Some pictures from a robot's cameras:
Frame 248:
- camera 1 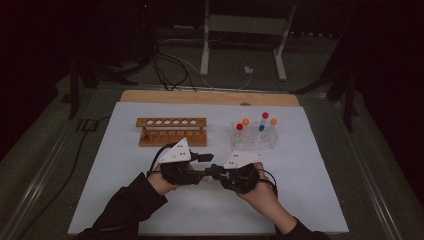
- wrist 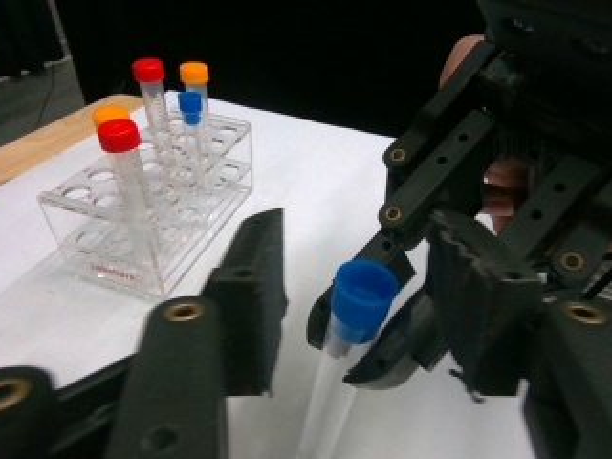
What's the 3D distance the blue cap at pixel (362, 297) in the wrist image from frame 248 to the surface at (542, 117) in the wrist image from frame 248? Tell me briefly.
approx 7.8 centimetres
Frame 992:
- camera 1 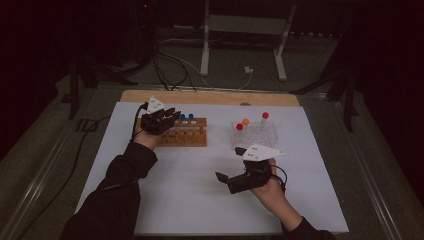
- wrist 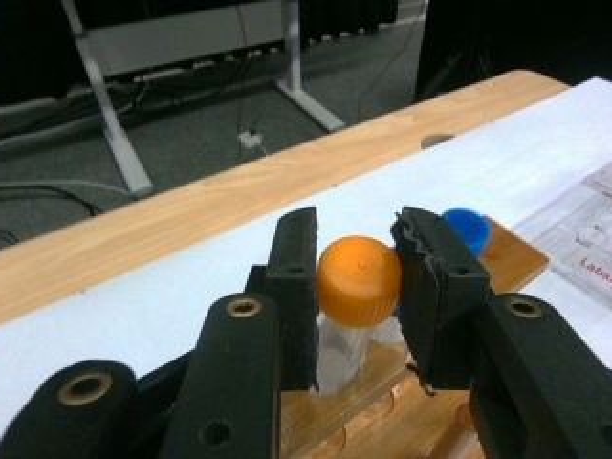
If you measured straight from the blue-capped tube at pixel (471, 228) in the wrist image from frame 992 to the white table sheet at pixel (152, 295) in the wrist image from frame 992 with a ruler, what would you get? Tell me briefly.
Roughly 20.9 centimetres.
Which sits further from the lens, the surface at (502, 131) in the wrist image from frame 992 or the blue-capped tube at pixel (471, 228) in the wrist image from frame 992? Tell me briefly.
The surface at (502, 131) in the wrist image from frame 992 lies farther out.
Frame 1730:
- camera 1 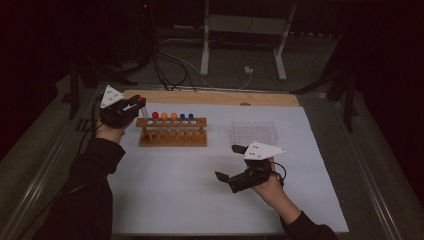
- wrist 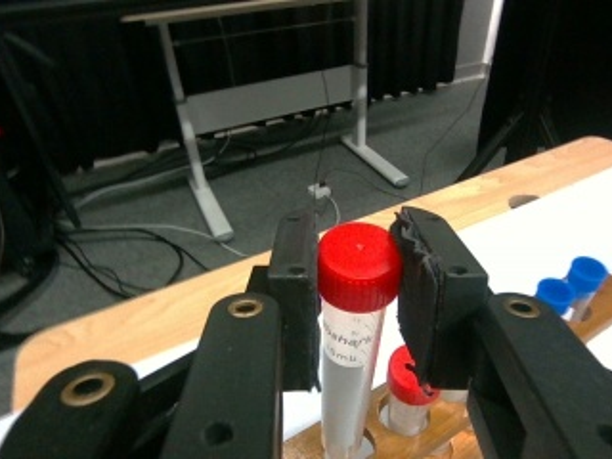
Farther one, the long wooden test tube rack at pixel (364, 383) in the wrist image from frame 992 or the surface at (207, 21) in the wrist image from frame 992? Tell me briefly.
The surface at (207, 21) in the wrist image from frame 992 is more distant.
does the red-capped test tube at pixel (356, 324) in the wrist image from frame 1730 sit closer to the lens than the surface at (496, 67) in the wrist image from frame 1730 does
yes
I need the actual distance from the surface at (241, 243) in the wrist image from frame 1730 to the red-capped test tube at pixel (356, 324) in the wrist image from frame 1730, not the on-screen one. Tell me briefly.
My estimate is 137.0 centimetres.
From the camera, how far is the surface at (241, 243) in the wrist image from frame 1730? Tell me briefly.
The camera is 144.9 centimetres from the surface at (241, 243) in the wrist image from frame 1730.
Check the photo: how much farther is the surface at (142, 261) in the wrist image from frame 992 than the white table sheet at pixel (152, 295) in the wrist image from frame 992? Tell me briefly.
Looks like 4.6 centimetres.
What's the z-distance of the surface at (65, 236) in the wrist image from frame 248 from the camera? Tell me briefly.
Depth: 29.4 centimetres.
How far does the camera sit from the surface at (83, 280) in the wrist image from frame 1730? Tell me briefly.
It's roughly 135.5 centimetres from the lens.
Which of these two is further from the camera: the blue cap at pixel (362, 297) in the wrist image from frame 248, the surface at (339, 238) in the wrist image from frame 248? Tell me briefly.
The surface at (339, 238) in the wrist image from frame 248.
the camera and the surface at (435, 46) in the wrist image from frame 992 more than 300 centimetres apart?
no
